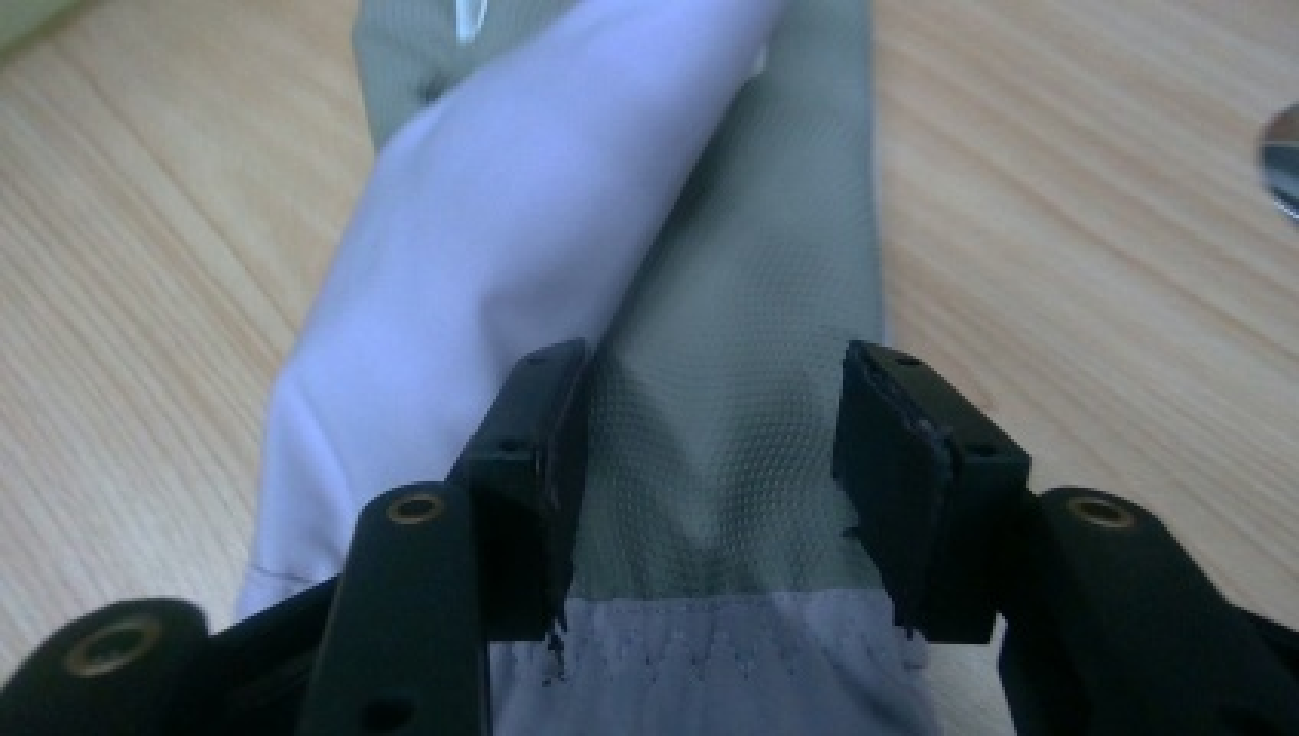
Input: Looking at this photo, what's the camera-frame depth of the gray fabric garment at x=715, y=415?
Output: Roughly 11.7 cm
